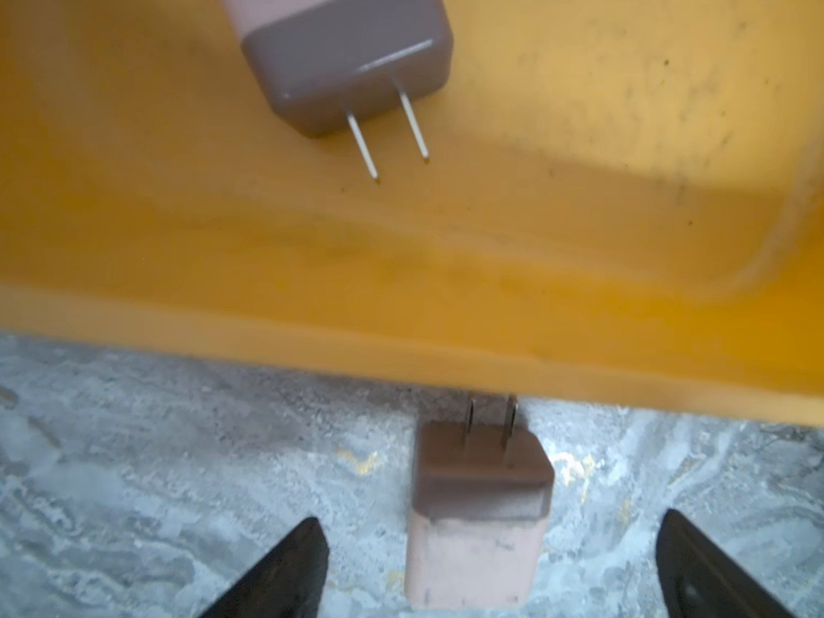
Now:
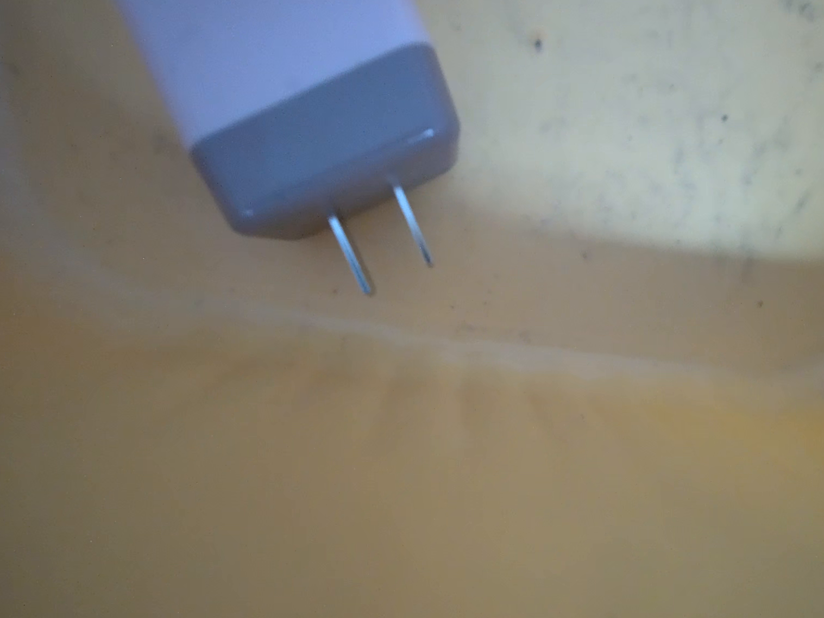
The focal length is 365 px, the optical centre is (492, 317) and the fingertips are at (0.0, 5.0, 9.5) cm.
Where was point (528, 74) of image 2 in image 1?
[509, 12]
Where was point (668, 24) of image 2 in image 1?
out of view
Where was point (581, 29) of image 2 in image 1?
out of view
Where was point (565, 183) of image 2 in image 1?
[536, 109]
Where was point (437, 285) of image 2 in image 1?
[430, 189]
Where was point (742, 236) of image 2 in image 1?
[678, 165]
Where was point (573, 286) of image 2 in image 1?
[541, 197]
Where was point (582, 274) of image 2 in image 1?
[548, 188]
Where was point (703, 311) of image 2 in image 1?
[645, 225]
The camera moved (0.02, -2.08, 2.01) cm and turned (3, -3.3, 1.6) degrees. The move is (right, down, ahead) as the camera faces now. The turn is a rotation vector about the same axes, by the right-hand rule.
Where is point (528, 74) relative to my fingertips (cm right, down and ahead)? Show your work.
Same point in image 1: (509, 12)
Lens distortion: small, but non-square pixels can throw off triangulation
Estimated depth ~ 7.8 cm
Right of the camera ~ 0.8 cm
Down from the camera ~ -4.9 cm
Offset = (right, down, depth) - fingertips = (0.8, -4.9, 7.8) - (0.0, 5.0, 9.5) = (0.8, -9.9, -1.7) cm
Is that point where the fingertips would close? no
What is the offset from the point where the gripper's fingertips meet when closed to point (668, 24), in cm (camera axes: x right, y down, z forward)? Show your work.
Same point in image 1: out of view, so can't triangulate
Estimated depth ~ 7.9 cm
Right of the camera ~ 3.8 cm
Down from the camera ~ -6.0 cm
Offset = (right, down, depth) - fingertips = (3.8, -6.0, 7.9) - (0.0, 5.0, 9.5) = (3.8, -11.0, -1.6) cm
Is that point where the fingertips would close? no
